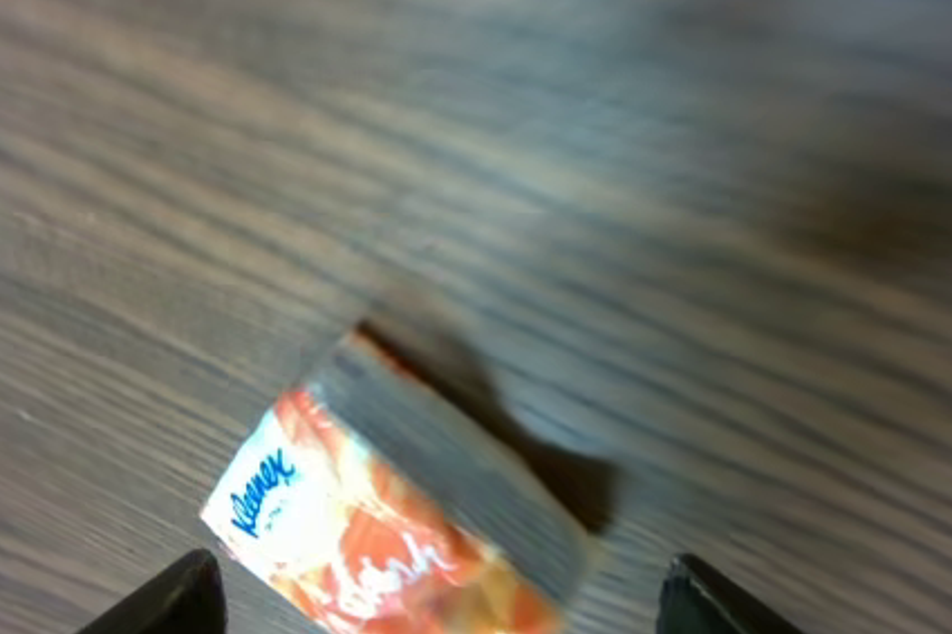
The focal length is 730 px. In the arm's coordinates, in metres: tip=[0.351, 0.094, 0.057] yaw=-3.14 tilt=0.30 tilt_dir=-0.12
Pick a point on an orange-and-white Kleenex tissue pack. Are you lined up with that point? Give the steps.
Orange-and-white Kleenex tissue pack: pixel (390, 518)
Going straight down, the gripper lands at: (531, 379)
Offset right in the image: about -0.020 m
Offset up in the image: about -0.018 m
Image right, in the arm's axes = (cos(yaw), sin(yaw)) = (cos(-3.14), sin(-3.14)) = (-1.000, -0.002)
Image up, in the arm's axes = (-sin(yaw), cos(yaw)) = (0.002, -1.000)
Move = offset right * image right + offset up * image up = -0.020 * (-1.000, -0.002) + (-0.018) * (0.002, -1.000) = (0.020, 0.018) m
New position = tip + move = (0.351, 0.094) + (0.020, 0.018) = (0.371, 0.112) m
Length of the move = sqrt(0.020^2 + 0.018^2) = 0.027 m
Lined up (within 0.02 m)? 0.027 >= 0.02, so no
